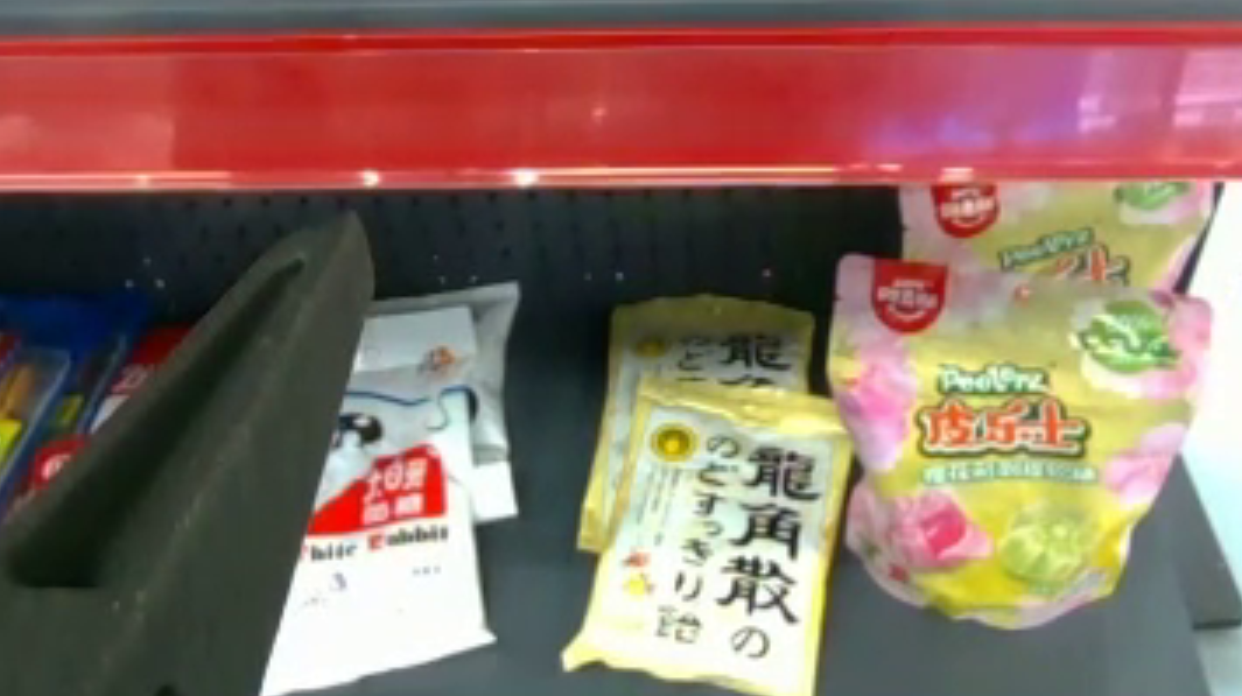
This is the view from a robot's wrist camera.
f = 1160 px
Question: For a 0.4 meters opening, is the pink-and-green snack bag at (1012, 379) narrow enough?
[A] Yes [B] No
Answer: A

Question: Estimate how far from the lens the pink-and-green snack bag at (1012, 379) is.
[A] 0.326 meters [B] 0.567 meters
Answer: B

